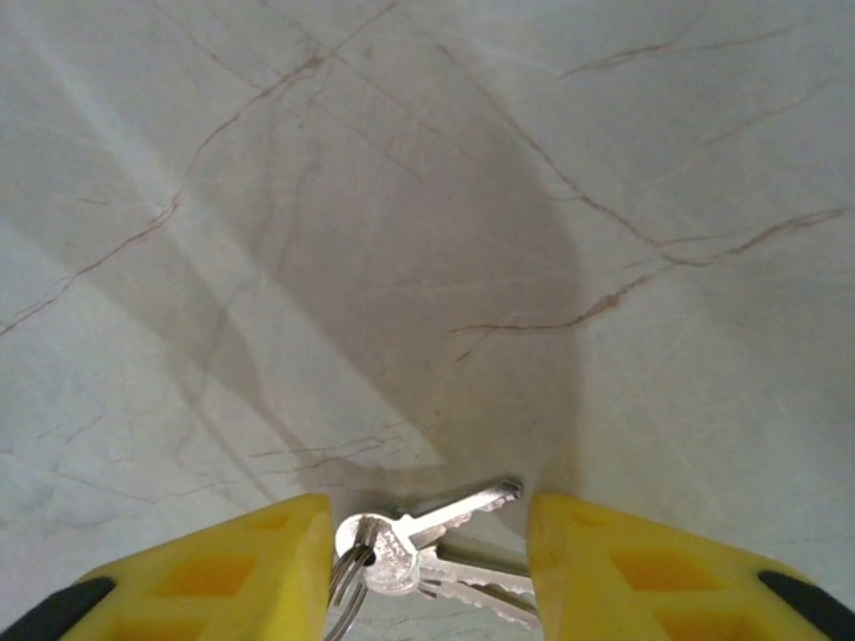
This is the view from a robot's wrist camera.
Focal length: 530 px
To line the gripper up with the key at pixel (448, 513), it needs to move 3 mm right.
